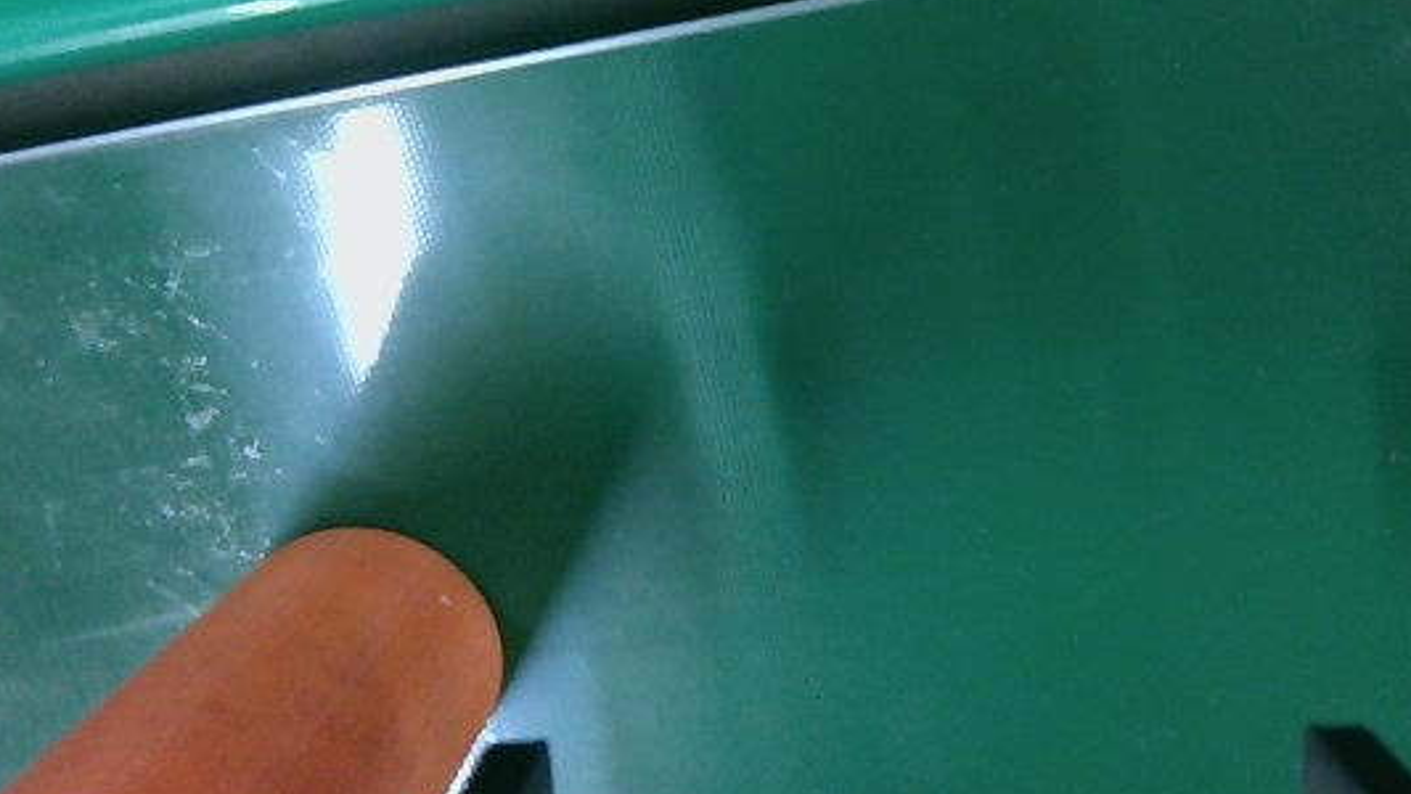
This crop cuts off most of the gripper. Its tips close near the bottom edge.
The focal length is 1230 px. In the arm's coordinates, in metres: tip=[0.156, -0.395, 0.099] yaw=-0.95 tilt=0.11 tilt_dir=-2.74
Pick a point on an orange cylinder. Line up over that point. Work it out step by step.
Orange cylinder: at (260, 779)
Spot straight below the gripper: (909, 638)
Gap right in the image ≈ -0.074 m
Gap up in the image ≈ 0.011 m (measured parallel to the ground, though from here the point appears below the landing spot)
Image right, in the arm's axes = (cos(yaw), sin(yaw)) = (cos(-0.95), sin(-0.95)) = (0.582, -0.813)
Image up, in the arm's axes = (-sin(yaw), cos(yaw)) = (0.813, 0.582)
Move = gap right · image right + gap up · image up = -0.074 · (0.582, -0.813) + 0.011 · (0.813, 0.582) = (-0.034, 0.067) m
Goal = tip + move = (0.156, -0.395) + (-0.034, 0.067) = (0.122, -0.328) m
Distance to move = √((-0.034)² + 0.067²) = 0.075 m
Lined up already (within 0.02 m)? 0.075 ≥ 0.02, so no
